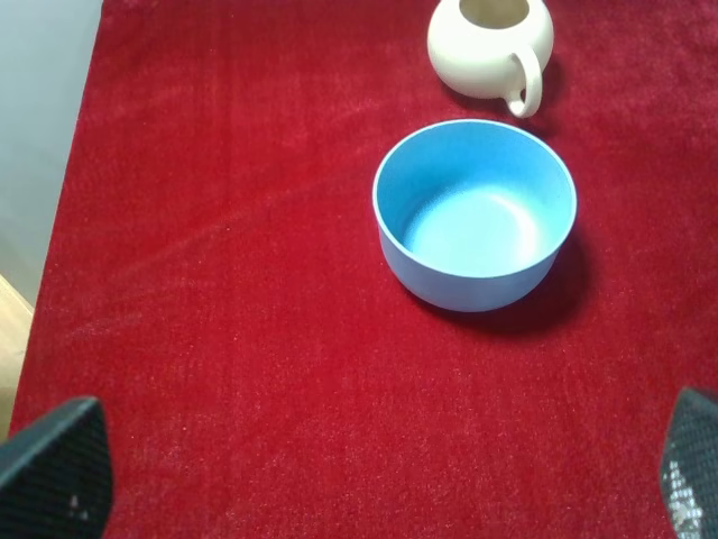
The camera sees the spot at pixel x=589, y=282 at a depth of 0.416 m.
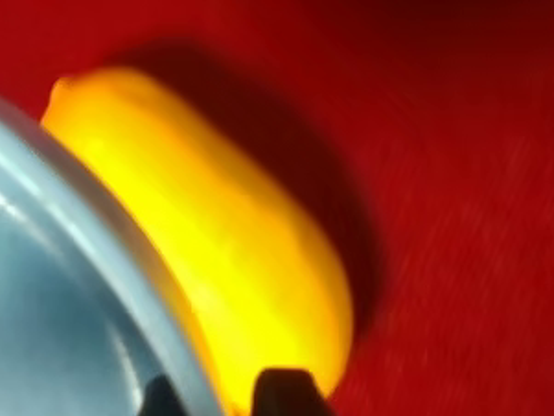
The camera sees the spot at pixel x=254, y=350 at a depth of 0.315 m.
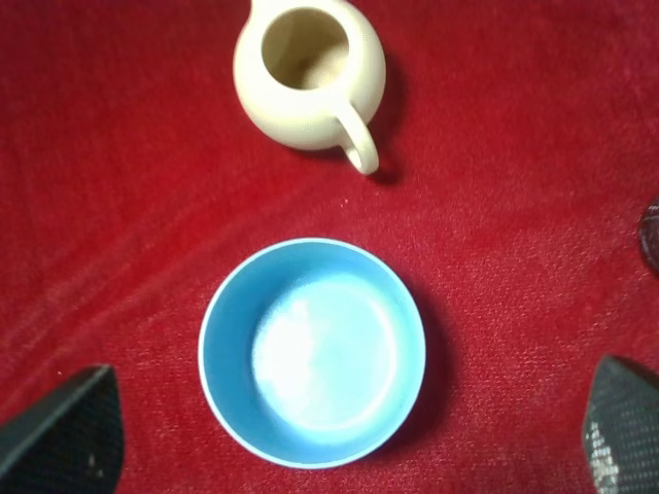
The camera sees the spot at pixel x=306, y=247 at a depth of 0.331 m.
